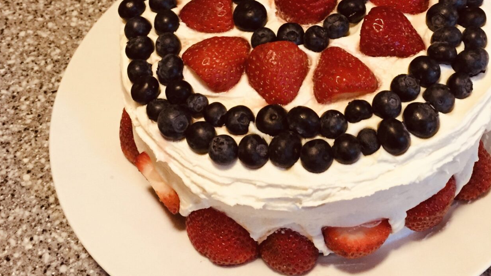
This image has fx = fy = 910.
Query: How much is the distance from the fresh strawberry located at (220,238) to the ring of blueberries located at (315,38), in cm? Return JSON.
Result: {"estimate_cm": 12.5}
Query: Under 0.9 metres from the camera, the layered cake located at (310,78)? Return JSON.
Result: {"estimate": true}
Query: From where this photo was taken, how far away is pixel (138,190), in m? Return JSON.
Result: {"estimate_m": 0.551}
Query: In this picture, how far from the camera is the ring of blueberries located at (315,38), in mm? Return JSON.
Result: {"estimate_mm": 529}
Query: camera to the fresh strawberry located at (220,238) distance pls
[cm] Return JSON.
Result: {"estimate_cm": 50.7}
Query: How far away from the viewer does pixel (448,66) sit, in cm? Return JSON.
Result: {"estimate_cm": 52.1}
